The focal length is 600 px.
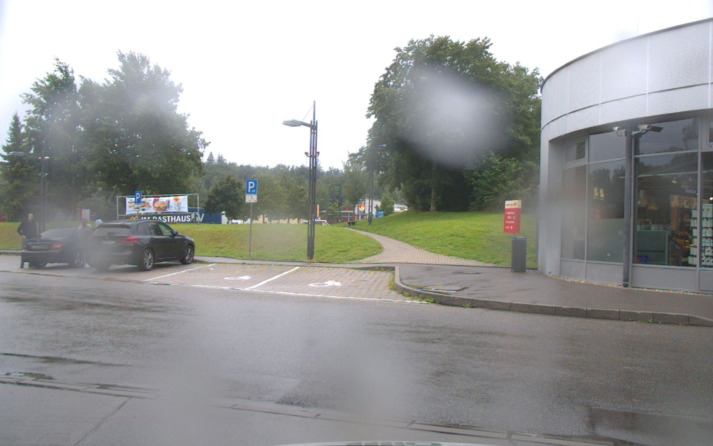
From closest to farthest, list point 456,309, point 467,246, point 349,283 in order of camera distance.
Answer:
point 456,309
point 349,283
point 467,246

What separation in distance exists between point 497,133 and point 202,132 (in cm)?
2608

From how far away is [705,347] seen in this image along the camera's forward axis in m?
7.72

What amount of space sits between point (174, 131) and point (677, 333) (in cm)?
4796

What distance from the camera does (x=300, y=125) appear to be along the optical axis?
22084mm

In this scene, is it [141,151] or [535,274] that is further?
[141,151]

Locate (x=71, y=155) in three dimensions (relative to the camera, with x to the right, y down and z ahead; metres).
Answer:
(-24.78, -5.14, 51.01)

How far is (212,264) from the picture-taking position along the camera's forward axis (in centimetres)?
2285

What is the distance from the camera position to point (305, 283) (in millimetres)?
15835

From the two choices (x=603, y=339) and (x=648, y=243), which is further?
(x=648, y=243)

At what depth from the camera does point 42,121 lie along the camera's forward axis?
5240 cm

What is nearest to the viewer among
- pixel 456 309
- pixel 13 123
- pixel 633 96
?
pixel 456 309

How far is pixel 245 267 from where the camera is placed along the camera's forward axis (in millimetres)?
21132

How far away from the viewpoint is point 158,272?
63.7ft

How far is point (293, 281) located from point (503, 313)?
7.30 meters

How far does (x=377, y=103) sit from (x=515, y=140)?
1073 cm

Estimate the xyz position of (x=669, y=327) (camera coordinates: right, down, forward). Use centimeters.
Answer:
(464, 156, 906)

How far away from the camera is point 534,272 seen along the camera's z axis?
1733 centimetres

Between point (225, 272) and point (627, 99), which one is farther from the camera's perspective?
point (225, 272)

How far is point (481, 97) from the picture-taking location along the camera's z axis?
41.5 m

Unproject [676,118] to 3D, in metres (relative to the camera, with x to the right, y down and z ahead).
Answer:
(6.94, -2.13, 13.27)

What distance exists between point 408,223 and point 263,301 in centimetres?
2840

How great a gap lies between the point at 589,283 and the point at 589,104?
4.21 m
